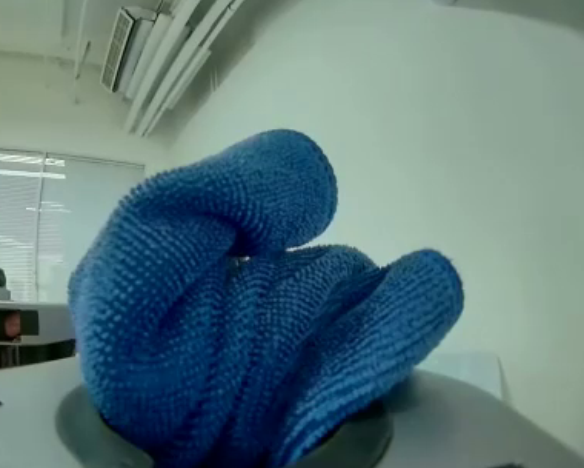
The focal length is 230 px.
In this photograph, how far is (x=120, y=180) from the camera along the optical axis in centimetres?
195.4

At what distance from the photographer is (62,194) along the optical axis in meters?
1.484

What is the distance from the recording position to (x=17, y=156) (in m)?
1.118

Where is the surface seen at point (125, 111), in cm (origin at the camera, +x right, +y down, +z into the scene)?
(-185.4, -142.8, 198.9)

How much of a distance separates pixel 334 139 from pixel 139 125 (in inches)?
87.29

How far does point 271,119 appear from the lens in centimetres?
128.2

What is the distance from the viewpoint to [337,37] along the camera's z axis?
959 mm

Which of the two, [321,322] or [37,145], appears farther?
[37,145]

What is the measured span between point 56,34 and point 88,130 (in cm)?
112.1

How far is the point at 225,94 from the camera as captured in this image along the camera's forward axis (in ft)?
5.257

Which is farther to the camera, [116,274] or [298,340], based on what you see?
[298,340]

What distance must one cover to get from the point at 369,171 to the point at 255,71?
1.080m

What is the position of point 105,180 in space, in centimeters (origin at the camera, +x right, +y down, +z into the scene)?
(-187.9, -53.3, 182.4)

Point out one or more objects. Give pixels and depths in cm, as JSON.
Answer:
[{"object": "blue cloth", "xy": [238, 314], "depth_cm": 6.5}]

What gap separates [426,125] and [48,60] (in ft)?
11.234

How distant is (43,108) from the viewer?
1278 millimetres

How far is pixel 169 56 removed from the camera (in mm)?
1333

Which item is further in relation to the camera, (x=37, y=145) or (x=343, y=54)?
(x=37, y=145)
